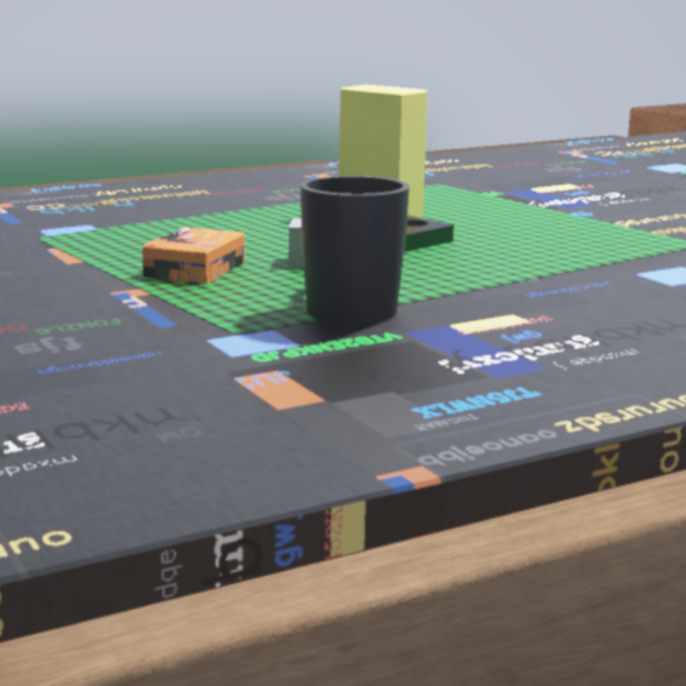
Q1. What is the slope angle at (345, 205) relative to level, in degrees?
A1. 89°

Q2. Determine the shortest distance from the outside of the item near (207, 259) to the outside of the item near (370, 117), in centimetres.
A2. 18.5cm

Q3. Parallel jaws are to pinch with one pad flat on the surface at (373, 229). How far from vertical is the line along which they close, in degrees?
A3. 87°

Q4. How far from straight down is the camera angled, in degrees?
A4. 72°

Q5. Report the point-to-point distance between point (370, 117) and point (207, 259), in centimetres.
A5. 26.4cm

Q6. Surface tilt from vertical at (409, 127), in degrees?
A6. 0°

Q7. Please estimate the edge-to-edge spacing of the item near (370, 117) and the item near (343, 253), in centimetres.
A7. 19.2cm

